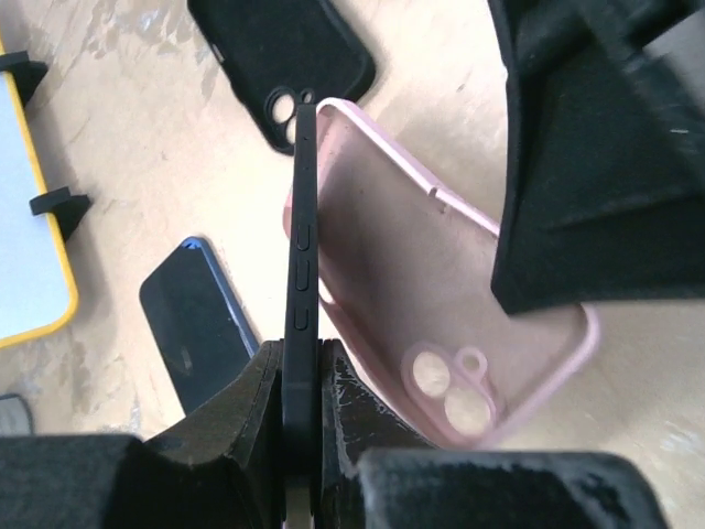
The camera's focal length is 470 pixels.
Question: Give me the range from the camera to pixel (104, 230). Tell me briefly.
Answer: The camera is separated from pixel (104, 230) by 36.3 cm.

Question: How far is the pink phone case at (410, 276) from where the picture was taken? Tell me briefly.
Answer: The estimated depth of the pink phone case at (410, 276) from the camera is 17.5 cm.

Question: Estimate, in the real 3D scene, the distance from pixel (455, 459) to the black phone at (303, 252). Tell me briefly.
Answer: The straight-line distance between pixel (455, 459) and the black phone at (303, 252) is 10.2 cm.

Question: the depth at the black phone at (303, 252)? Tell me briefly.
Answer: Relative to the camera, the black phone at (303, 252) sits at a depth of 13.2 cm.

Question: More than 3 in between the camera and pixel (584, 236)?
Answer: yes

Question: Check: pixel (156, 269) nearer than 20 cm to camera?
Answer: no

